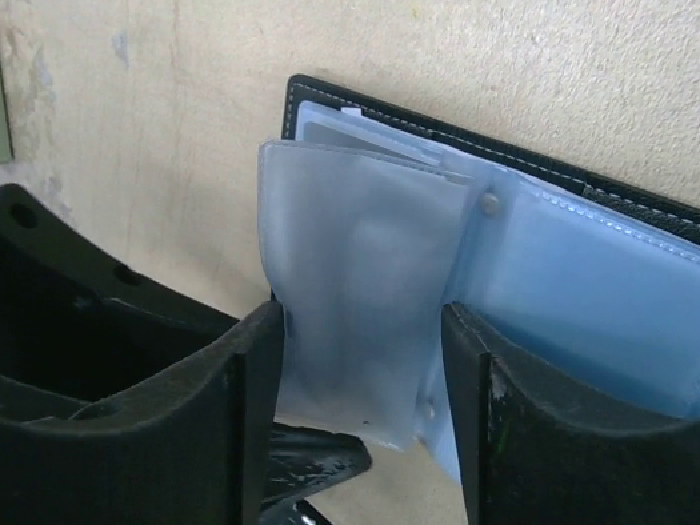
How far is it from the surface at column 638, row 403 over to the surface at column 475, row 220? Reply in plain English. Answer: From the surface at column 638, row 403 to the surface at column 475, row 220 it is 0.057 meters.
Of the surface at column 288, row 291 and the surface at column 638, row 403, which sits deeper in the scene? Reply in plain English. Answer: When the surface at column 288, row 291 and the surface at column 638, row 403 are compared by camera distance, the farther is the surface at column 288, row 291.
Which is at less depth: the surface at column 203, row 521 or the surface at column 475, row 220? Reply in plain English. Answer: Depth-wise, of the surface at column 203, row 521 and the surface at column 475, row 220, the nearer is the surface at column 203, row 521.
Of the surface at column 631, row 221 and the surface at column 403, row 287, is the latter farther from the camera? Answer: Yes
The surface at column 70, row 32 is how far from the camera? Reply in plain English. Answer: The camera's distance to the surface at column 70, row 32 comes out to 0.287 meters.
